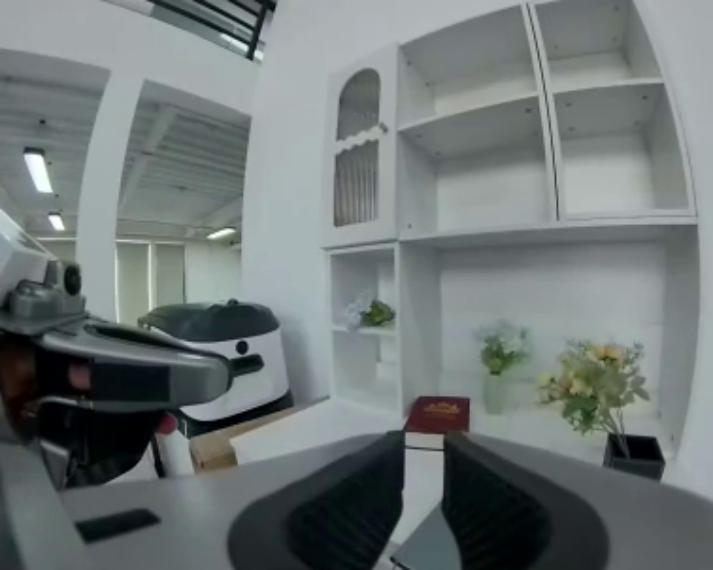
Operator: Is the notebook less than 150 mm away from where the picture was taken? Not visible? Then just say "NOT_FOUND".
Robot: no
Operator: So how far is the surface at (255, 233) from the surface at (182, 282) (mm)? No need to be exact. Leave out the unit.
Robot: 5683
